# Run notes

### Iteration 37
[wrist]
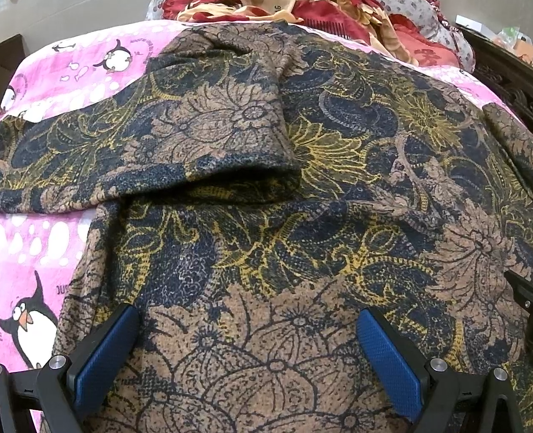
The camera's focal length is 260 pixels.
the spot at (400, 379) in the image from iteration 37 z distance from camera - 6.4 cm
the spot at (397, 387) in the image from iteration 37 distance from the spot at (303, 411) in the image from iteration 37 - 3.5 cm

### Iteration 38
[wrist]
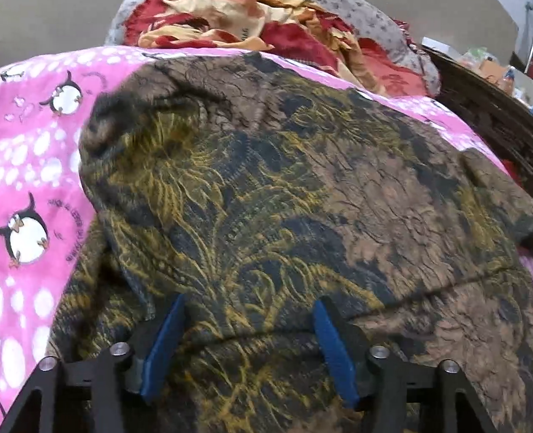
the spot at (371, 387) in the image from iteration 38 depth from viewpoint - 6.0 cm
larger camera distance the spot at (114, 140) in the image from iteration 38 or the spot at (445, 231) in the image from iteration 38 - The spot at (445, 231) in the image from iteration 38
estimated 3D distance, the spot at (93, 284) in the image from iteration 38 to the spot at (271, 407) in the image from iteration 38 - 9.4 cm
